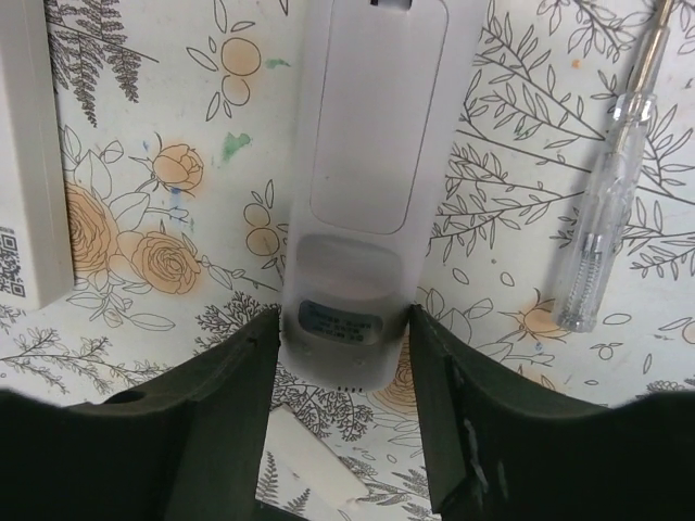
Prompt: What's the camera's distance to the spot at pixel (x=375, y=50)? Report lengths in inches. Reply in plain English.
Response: I'd estimate 4.1 inches.

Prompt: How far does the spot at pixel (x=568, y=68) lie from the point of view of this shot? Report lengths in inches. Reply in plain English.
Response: Close to 4.6 inches.

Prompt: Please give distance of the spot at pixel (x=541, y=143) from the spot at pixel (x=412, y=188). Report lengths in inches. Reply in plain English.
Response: Somewhere around 1.7 inches.

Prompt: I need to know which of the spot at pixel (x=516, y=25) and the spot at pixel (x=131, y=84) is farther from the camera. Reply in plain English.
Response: The spot at pixel (x=131, y=84) is farther.

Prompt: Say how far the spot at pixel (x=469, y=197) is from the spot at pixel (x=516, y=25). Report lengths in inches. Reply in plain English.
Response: Straight line: 1.9 inches.

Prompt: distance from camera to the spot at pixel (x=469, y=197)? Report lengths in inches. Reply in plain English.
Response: Roughly 5.3 inches from the viewpoint.

